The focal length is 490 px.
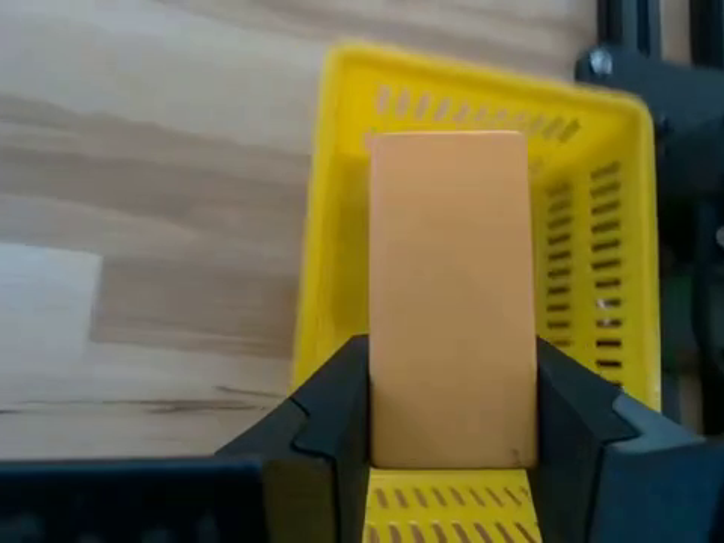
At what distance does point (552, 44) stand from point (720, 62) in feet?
0.272

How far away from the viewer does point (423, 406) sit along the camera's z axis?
0.274ft

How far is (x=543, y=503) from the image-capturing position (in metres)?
0.079

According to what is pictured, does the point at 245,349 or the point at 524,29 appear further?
the point at 524,29

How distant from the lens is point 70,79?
193 millimetres

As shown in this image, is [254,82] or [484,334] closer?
[484,334]

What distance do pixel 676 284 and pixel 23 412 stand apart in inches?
9.99

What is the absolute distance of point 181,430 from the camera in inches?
7.23

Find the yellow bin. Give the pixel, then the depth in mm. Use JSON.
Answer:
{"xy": [610, 213], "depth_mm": 171}

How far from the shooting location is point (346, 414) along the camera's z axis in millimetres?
70

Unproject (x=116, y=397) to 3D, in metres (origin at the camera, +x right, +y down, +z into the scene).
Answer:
(-0.089, 0.046, 0.182)

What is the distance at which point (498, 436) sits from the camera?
8.2 centimetres

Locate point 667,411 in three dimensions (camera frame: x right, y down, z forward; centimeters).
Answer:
(13.5, 6.2, 20.6)

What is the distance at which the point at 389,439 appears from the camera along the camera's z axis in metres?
0.083

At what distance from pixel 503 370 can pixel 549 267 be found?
13.3 cm

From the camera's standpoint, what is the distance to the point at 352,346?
0.099 meters

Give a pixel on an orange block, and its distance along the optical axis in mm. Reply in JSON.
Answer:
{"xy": [447, 294], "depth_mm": 85}

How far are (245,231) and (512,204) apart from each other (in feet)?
0.435
